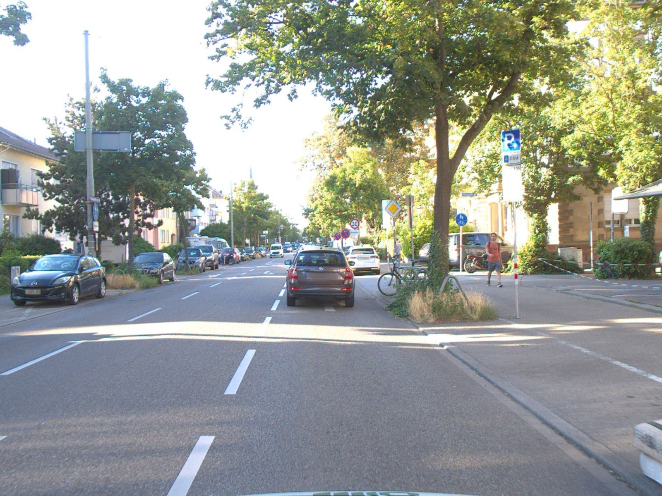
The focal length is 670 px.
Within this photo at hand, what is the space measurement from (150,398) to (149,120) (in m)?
22.9

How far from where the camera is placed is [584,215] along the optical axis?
34.9 metres

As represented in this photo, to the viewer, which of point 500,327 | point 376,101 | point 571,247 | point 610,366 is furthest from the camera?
point 571,247

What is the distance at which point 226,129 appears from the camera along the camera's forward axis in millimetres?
18505

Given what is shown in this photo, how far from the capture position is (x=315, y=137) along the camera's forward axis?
6310 cm

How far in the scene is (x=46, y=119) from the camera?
4051cm

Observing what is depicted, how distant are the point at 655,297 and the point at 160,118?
20.3 meters

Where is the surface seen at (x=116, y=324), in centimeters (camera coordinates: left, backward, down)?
(440, -1368, 149)

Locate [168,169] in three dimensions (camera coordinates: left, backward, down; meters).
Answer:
(6.89, -28.25, -3.16)

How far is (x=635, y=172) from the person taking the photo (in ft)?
72.9

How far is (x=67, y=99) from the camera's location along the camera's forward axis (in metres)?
41.0

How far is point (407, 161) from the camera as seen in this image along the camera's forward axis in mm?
60249

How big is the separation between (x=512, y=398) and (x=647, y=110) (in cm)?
2146

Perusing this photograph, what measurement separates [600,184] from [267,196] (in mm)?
51694

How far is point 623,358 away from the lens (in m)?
8.52

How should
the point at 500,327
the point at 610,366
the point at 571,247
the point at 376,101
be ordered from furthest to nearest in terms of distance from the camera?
1. the point at 571,247
2. the point at 376,101
3. the point at 500,327
4. the point at 610,366

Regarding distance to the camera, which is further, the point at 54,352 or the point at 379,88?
the point at 379,88

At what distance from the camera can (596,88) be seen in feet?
74.0

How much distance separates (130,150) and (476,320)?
1548 cm

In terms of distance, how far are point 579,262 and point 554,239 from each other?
5.63 feet

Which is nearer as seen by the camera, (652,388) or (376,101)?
(652,388)

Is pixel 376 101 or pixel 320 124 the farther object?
pixel 320 124

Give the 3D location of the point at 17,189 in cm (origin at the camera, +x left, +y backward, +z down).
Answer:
(1905, -4051, -340)
